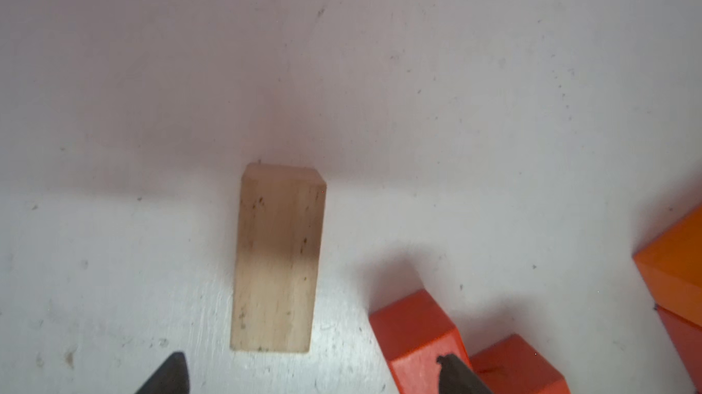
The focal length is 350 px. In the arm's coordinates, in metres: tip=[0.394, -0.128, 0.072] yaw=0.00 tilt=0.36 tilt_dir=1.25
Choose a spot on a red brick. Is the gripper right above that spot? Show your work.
Red brick: pixel (416, 356)
Where the gripper would land: (298, 314)
Offset right in the image ≈ 0.045 m
Offset up in the image ≈ -0.018 m
Image right, in the arm's axes = (cos(yaw), sin(yaw)) = (cos(0.00), sin(0.00)) = (1.000, 0.000)
Image up, in the arm's axes = (-sin(yaw), cos(yaw)) = (0.000, 1.000)
Move = offset right * image right + offset up * image up = 0.045 * (1.000, 0.000) + (-0.018) * (0.000, 1.000) = (0.045, -0.018) m
New position = tip + move = (0.394, -0.128) + (0.045, -0.018) = (0.439, -0.146) m
Distance to move = sqrt(0.045^2 + (-0.018)^2) = 0.048 m
Lined up (within 0.02 m)? 0.048 >= 0.02, so no
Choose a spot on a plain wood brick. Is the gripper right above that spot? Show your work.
Plain wood brick: pixel (276, 256)
Where the gripper would land: (298, 314)
Offset right in the image ≈ -0.007 m
Offset up in the image ≈ 0.021 m
Image right, in the arm's axes = (cos(yaw), sin(yaw)) = (cos(0.00), sin(0.00)) = (1.000, 0.000)
Image up, in the arm's axes = (-sin(yaw), cos(yaw)) = (0.000, 1.000)
Move = offset right * image right + offset up * image up = -0.007 * (1.000, 0.000) + 0.021 * (0.000, 1.000) = (-0.007, 0.021) m
New position = tip + move = (0.394, -0.128) + (-0.007, 0.021) = (0.387, -0.107) m
Distance to move = sqrt((-0.007)^2 + 0.021^2) = 0.022 m
Lined up (within 0.02 m)? 0.022 >= 0.02, so no
